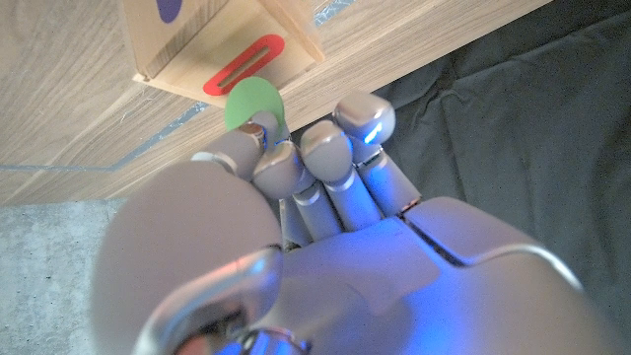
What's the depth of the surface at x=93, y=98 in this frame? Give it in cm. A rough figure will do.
24
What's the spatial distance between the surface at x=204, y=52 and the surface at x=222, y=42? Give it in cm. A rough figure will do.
1
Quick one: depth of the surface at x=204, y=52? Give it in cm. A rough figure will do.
12
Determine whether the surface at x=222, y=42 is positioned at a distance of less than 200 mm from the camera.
yes
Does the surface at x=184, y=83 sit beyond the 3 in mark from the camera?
yes
